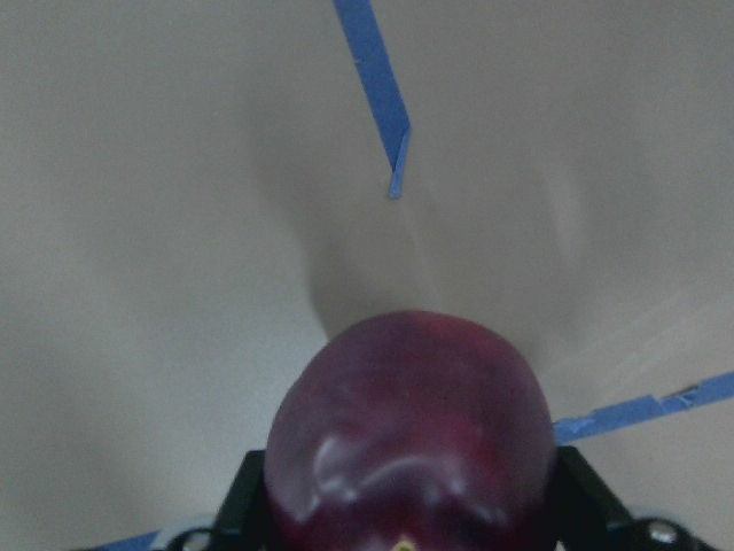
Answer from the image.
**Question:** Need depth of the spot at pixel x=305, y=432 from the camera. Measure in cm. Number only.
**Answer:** 12.7

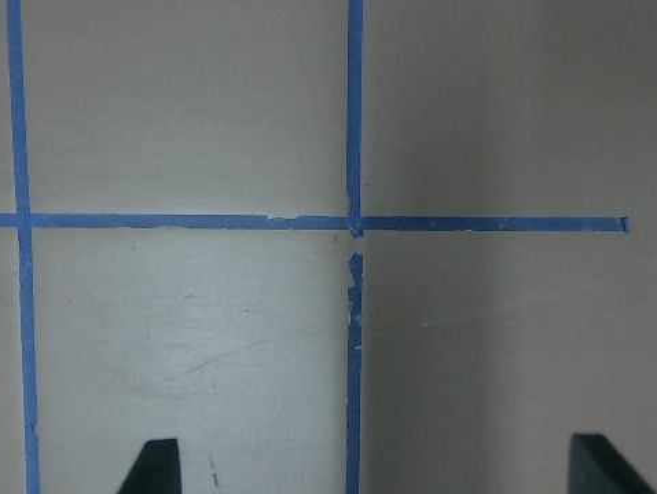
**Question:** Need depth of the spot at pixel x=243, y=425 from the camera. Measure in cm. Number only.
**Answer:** 47.6

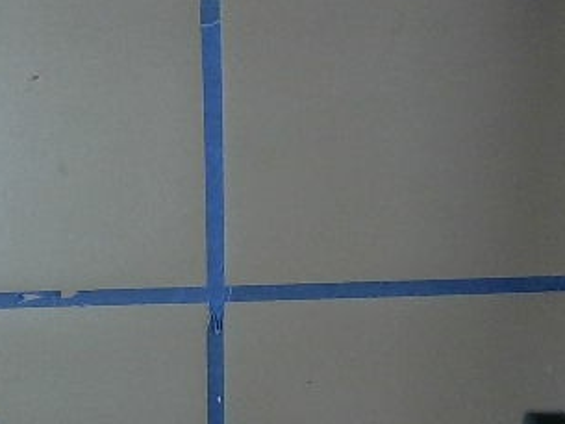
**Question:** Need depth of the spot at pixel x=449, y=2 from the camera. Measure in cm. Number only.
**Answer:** 44.3

